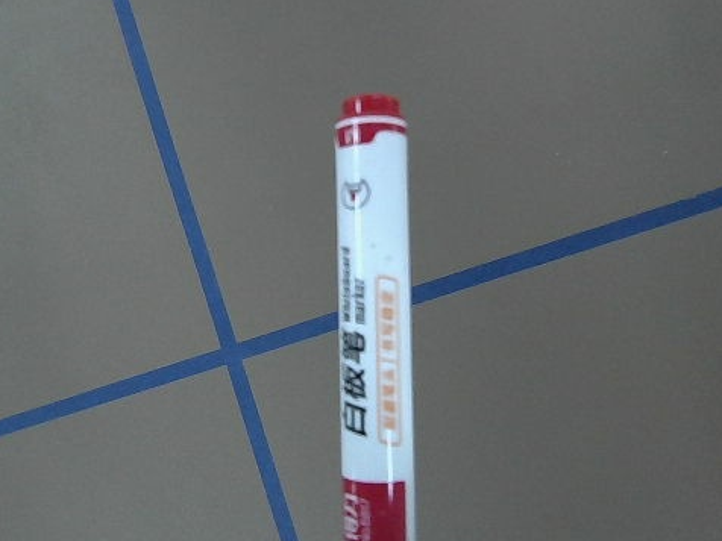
which one closer to camera, the spot at pixel (669, 232) or the spot at pixel (352, 399)? the spot at pixel (352, 399)
If I'm looking through this camera, how far away is the spot at pixel (508, 444)? around 0.397m
Does the spot at pixel (698, 381) sit beyond the 0.6m mark from the camera? no
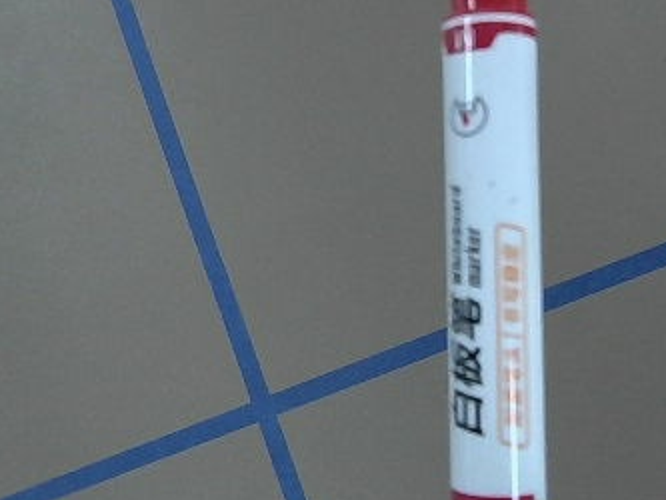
If I'm looking through this camera, how far away is the spot at pixel (61, 419)? around 0.493m
Does the spot at pixel (271, 183) sit beyond the 0.3m mark from the camera? yes
